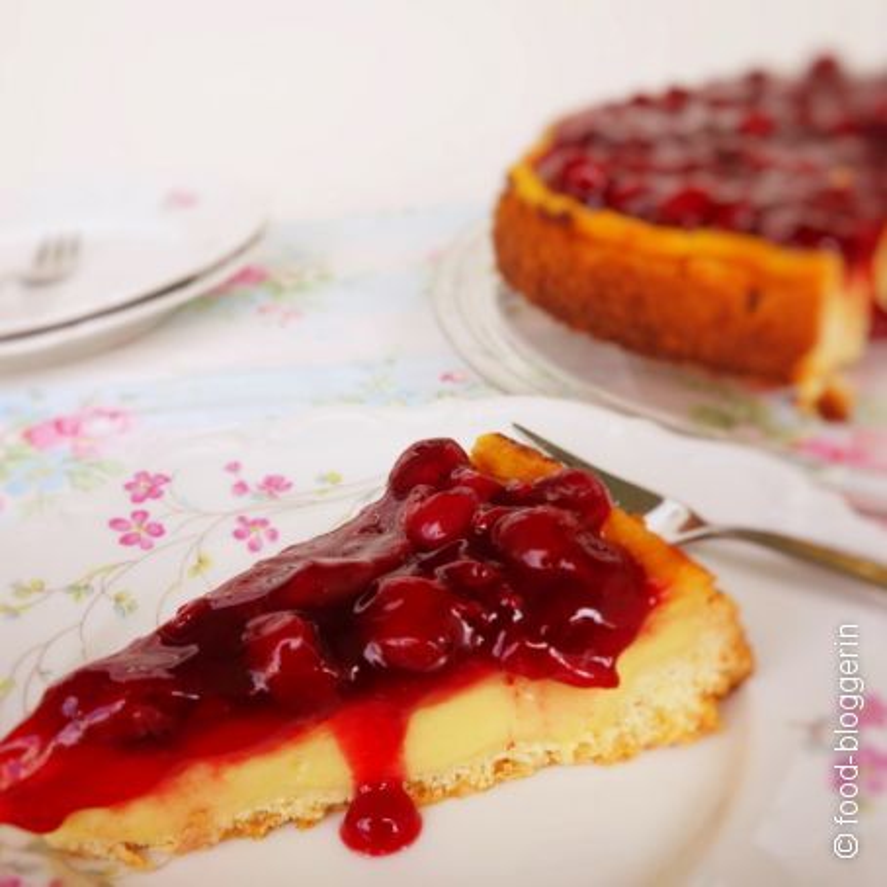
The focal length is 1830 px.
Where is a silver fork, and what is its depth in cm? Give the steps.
Location: (51, 260)
Edges: (24, 284), (79, 239)
Apparent size = sqrt((79 - 24)^2 + (284 - 239)^2) = 71 px
Physical size ≈ 2.2 cm
Depth = focal length * physical size / apparent size = 1830 * 2.2 / 71 = 56.7 cm
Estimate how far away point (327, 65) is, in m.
0.458
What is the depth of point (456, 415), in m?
0.440
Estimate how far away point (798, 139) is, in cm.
36.9
